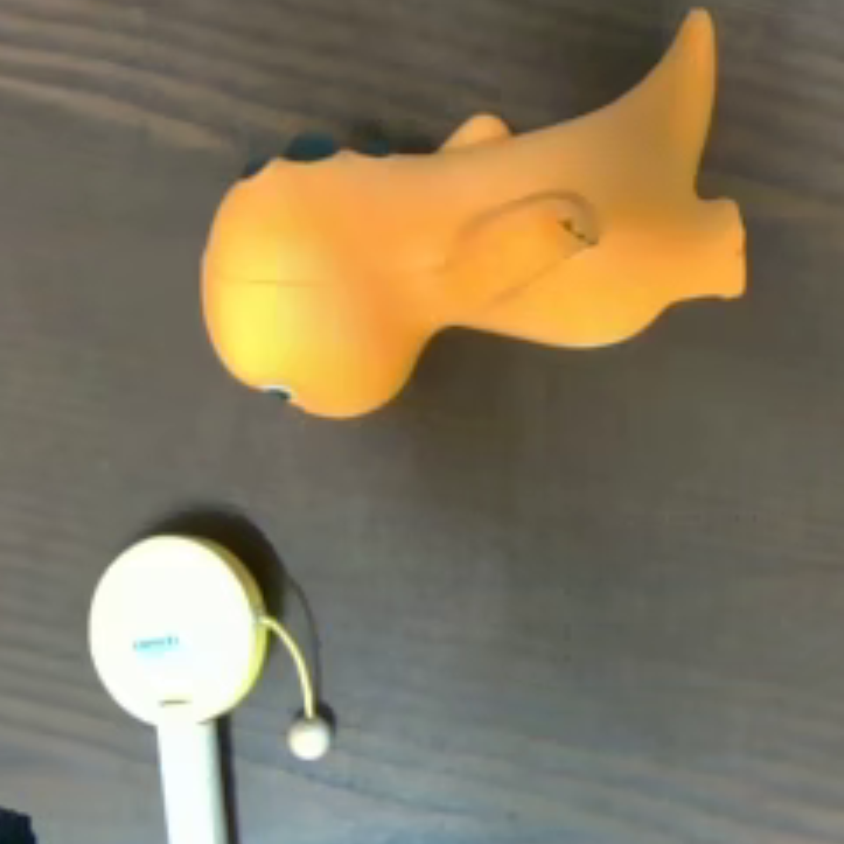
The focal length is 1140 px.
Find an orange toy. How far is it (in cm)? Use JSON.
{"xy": [544, 236], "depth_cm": 26.2}
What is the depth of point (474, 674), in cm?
32.2
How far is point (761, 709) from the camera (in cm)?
32.8
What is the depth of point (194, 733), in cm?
29.8
